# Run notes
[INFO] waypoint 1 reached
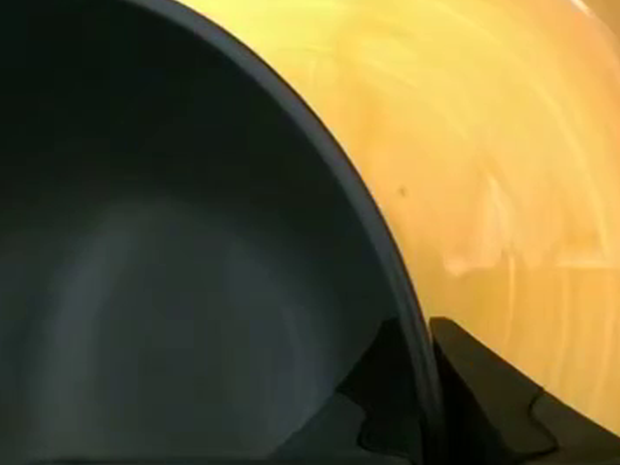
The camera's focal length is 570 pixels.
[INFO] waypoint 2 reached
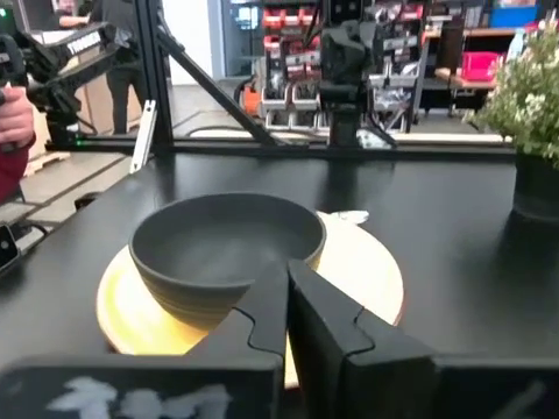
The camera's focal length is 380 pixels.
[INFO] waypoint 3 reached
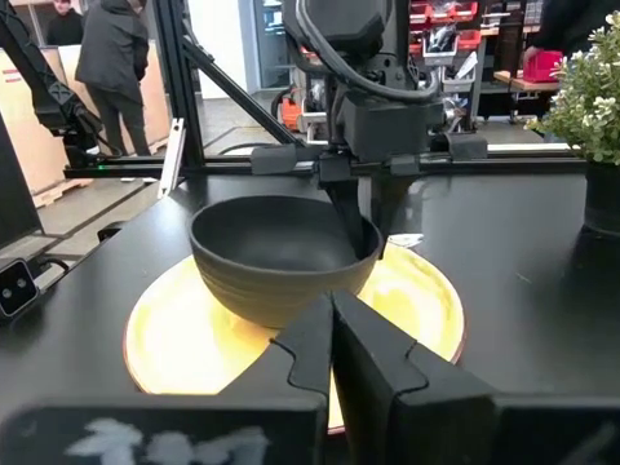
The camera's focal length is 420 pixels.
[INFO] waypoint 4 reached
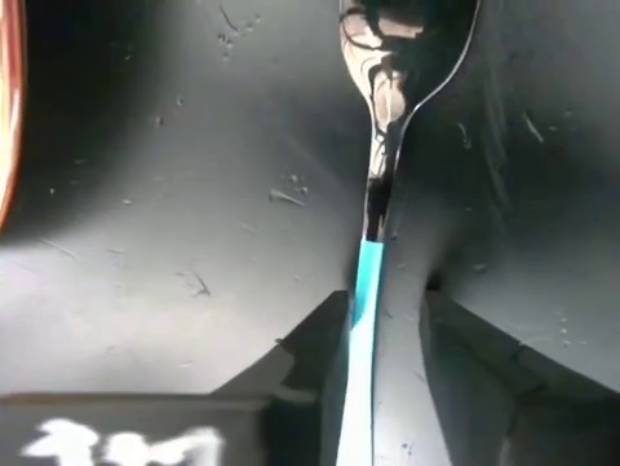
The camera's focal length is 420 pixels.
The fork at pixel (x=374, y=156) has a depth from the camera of 9.0 cm.
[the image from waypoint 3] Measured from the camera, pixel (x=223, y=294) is 28.9 cm away.
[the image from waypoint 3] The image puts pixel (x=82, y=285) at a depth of 42.3 cm.
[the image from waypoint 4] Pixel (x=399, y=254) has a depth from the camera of 9.8 cm.
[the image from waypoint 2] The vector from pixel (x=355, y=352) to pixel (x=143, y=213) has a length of 47.7 cm.
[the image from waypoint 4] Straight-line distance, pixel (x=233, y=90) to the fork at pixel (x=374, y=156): 3.4 cm.
